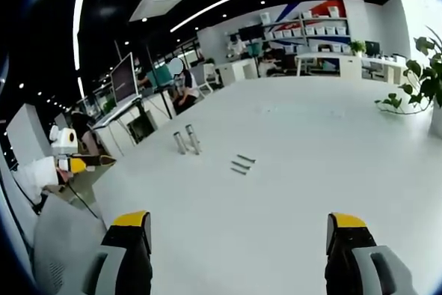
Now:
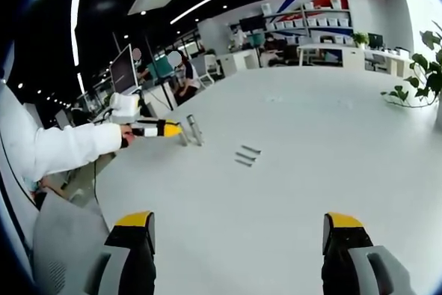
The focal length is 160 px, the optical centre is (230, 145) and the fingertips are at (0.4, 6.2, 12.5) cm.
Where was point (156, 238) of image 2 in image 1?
[152, 238]
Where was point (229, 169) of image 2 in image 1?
[224, 178]
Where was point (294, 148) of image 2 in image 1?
[288, 157]
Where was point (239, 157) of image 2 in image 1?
[234, 165]
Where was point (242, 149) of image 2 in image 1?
[238, 158]
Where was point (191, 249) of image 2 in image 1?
[188, 252]
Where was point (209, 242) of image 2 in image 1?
[205, 246]
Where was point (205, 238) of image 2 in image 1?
[201, 242]
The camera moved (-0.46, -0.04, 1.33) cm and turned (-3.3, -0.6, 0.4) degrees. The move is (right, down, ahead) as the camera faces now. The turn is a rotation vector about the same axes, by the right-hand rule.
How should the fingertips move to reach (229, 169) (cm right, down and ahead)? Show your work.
Match in image 1: (224, 178)
Lens distortion: small
Without the rotation = (224, 178) rotated by (3.3, 0.6, -0.4) degrees = (226, 169)
Disparity in x = 226 - 229 = -3 px, too small to triangulate
Depth by eye ~ 30.6 cm
Right of the camera ~ -0.3 cm
Down from the camera ~ 4.7 cm
From the fingertips = (right, down, depth) - fingertips = (-0.3, 4.7, 30.6) - (0.4, 6.2, 12.5) = (-0.7, -1.5, 18.1) cm
Between the fingers? no
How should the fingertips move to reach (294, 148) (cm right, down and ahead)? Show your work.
Match in image 1: (288, 157)
Lens distortion: small
Without the rotation = (288, 157) rotated by (3.3, 0.6, -0.4) degrees = (290, 147)
Disparity in x = 290 - 294 = -4 px, too small to triangulate
Depth by eye ~ 30.2 cm
Right of the camera ~ 12.7 cm
Down from the camera ~ 0.6 cm
From the fingertips = (right, down, depth) - fingertips = (12.7, 0.6, 30.2) - (0.4, 6.2, 12.5) = (12.3, -5.6, 17.7) cm
Between the fingers? no
